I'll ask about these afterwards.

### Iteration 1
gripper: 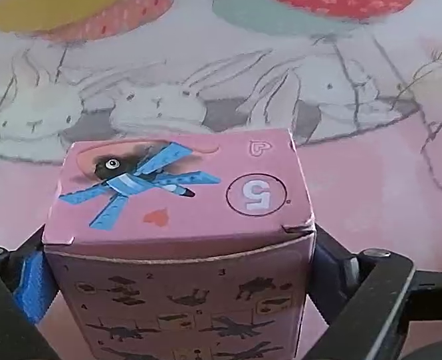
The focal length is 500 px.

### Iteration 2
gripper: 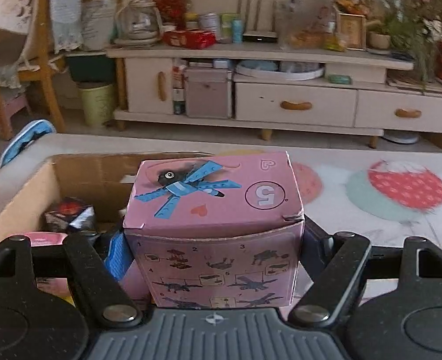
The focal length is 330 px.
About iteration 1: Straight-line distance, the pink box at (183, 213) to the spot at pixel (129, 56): 237 millimeters.
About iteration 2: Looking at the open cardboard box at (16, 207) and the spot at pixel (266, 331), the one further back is the open cardboard box at (16, 207).
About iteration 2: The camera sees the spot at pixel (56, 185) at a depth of 399 millimeters.
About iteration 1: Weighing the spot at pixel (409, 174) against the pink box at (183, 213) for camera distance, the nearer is the pink box at (183, 213).
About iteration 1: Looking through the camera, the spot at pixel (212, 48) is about 327 millimeters away.
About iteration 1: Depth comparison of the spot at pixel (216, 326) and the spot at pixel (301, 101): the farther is the spot at pixel (301, 101).
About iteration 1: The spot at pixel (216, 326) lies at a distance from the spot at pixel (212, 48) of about 238 millimeters.
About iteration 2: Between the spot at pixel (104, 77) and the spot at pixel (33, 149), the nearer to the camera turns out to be the spot at pixel (33, 149).
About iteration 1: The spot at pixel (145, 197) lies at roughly 118 millimeters from the camera.
